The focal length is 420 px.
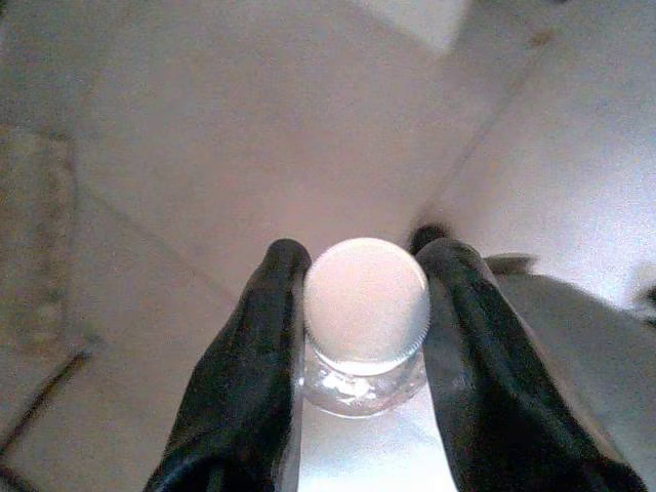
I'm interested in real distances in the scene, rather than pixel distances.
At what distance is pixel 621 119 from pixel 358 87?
0.36 metres

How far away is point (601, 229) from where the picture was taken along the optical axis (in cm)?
58.2

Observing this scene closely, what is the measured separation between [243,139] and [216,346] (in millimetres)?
623

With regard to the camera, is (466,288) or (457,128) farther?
(457,128)

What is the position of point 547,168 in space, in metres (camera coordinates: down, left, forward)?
(-0.108, -0.304, 0.583)

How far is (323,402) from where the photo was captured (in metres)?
0.10

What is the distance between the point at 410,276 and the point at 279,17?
0.65 metres

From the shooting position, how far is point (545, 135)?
580 millimetres

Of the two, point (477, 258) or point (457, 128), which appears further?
point (457, 128)

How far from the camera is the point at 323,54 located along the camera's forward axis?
61.7 cm

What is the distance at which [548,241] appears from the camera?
59.4 centimetres

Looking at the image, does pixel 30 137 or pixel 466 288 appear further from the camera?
pixel 30 137

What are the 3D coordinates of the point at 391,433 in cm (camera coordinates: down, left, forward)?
(29.9, -9.6, 66.3)

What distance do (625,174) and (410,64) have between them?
1.097ft

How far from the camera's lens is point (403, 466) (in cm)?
66.9

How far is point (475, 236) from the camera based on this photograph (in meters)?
0.61

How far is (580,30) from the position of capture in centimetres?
56.0

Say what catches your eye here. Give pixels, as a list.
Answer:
- clear bottle [366,306]
